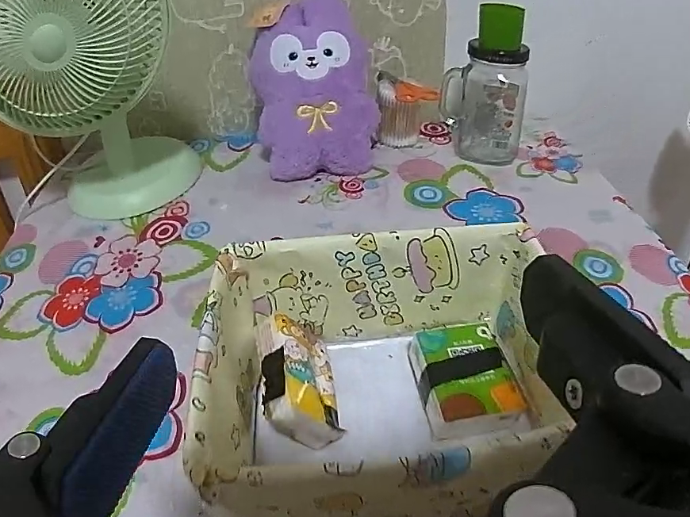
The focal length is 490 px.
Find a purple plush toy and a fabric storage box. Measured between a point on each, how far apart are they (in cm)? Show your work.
Purple plush toy: at (312, 96), depth: about 51.0 cm
Fabric storage box: at (366, 492), depth: about 16.6 cm
Offset across the image: about 23.5 cm
Depth offset = 51.0 - 16.6 = 34.4 cm
Total distance = sqrt(offset across the image^2 + depth offset^2) = sqrt(23.5^2 + 34.4^2) = 41.7 cm
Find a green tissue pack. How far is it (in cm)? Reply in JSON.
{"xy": [469, 381], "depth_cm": 27.2}
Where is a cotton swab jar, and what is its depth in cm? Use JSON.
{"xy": [398, 120], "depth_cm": 58.4}
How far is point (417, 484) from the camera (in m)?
0.17
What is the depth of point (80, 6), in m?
0.33
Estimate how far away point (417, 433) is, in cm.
27.1
